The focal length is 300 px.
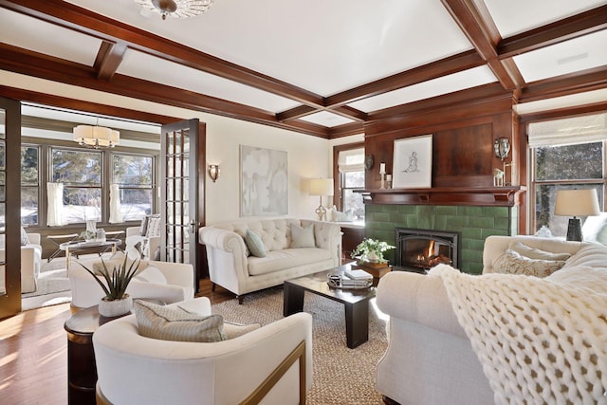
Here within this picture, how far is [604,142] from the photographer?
3518 millimetres

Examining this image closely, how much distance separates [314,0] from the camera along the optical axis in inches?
84.8

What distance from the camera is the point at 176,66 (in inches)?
128

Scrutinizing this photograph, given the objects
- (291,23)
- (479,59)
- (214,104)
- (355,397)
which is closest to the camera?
(355,397)

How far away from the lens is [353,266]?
11.6 ft

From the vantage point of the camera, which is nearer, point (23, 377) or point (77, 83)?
point (23, 377)

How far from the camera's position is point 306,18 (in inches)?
93.6

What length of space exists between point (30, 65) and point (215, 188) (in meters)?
2.32

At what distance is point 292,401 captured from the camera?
1.40m

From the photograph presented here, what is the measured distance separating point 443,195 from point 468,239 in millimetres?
664

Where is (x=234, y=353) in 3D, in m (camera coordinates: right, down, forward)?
(-0.24, 0.52, 1.05)

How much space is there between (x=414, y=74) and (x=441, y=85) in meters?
0.73

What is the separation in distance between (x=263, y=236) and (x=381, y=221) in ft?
6.45

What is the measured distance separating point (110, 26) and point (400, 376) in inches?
124

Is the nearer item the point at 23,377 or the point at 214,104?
the point at 23,377

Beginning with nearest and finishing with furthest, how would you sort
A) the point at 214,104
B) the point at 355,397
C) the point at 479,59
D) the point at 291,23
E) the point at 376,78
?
1. the point at 355,397
2. the point at 291,23
3. the point at 479,59
4. the point at 376,78
5. the point at 214,104

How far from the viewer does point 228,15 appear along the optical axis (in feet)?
7.74

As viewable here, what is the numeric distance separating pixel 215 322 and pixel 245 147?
3.91 m

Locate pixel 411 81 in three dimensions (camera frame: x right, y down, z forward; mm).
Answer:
(1197, -1350, 3391)

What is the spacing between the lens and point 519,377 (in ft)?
3.43

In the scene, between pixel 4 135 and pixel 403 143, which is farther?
pixel 403 143

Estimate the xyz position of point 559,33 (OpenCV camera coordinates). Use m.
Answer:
(2.04, -1.35, 2.43)

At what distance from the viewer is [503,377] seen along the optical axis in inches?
42.8
